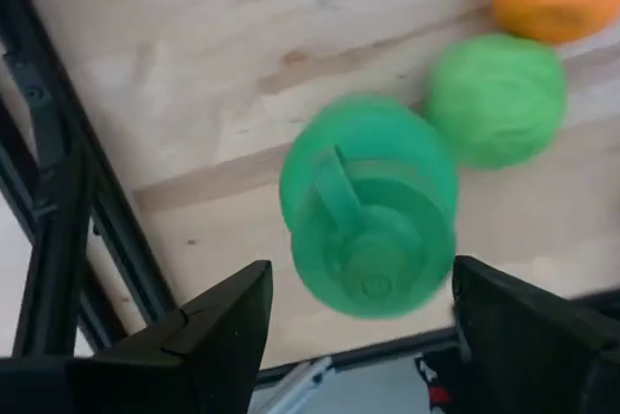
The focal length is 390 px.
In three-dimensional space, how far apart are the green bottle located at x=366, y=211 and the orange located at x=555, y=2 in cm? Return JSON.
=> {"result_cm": 16.6}
